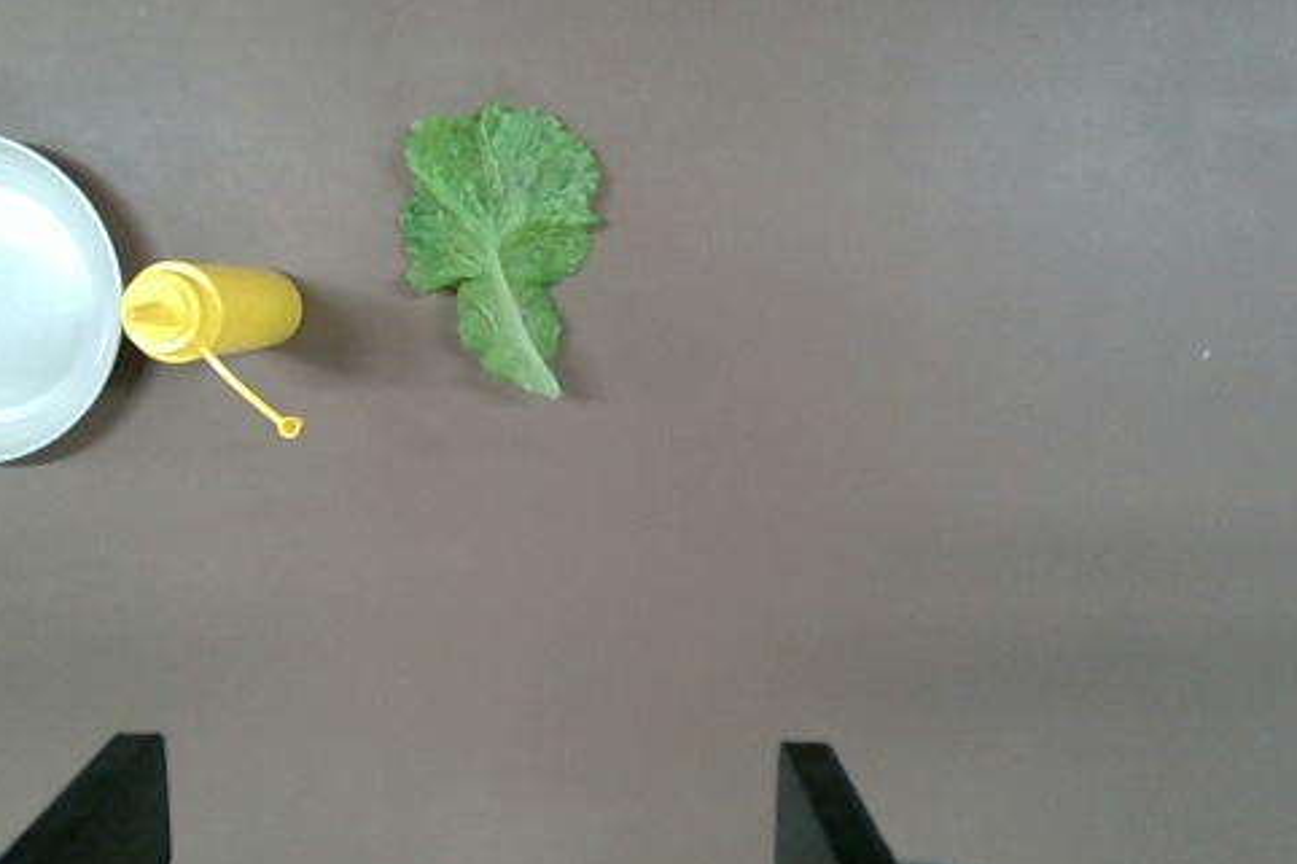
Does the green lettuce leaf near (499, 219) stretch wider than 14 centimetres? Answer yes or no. No.
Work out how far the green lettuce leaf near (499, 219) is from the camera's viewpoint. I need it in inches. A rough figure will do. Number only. 23
